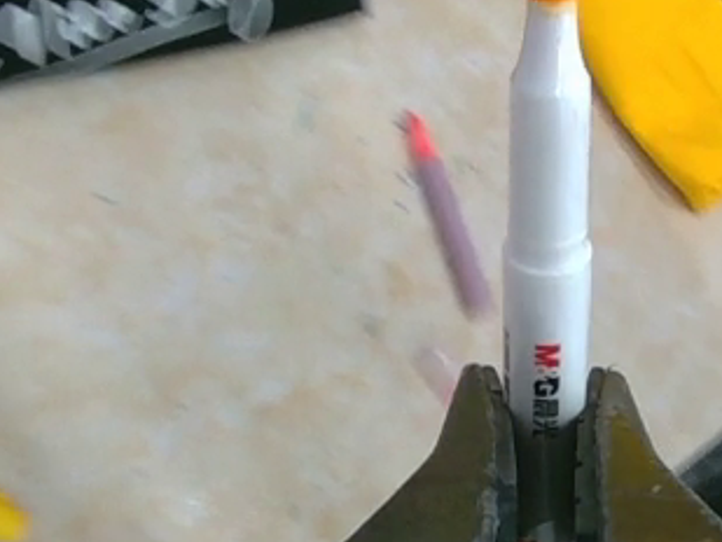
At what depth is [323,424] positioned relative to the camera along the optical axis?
1.368 ft

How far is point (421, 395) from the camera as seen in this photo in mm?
442

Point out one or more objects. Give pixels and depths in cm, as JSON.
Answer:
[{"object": "blurred pinkish pen", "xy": [445, 206], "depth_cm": 47.9}, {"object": "white marker pen", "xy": [547, 218], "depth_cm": 11.3}]

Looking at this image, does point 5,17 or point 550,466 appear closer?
point 550,466

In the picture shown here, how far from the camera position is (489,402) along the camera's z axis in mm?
124

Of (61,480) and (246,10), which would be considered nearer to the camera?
(61,480)

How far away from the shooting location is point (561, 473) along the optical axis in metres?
0.131

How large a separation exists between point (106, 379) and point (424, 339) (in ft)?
0.449

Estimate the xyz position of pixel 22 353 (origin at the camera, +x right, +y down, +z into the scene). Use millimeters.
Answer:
(-114, 28, 375)

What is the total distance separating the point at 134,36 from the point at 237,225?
0.272 feet

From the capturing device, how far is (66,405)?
375mm

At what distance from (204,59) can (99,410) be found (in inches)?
6.24

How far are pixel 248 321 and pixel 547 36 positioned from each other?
1.049ft

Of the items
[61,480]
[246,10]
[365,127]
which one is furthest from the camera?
[365,127]

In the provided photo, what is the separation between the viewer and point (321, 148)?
0.463m

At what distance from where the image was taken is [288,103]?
0.463 metres

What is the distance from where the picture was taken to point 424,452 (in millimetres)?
434

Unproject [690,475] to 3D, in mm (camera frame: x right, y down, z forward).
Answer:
(62, 39, 184)
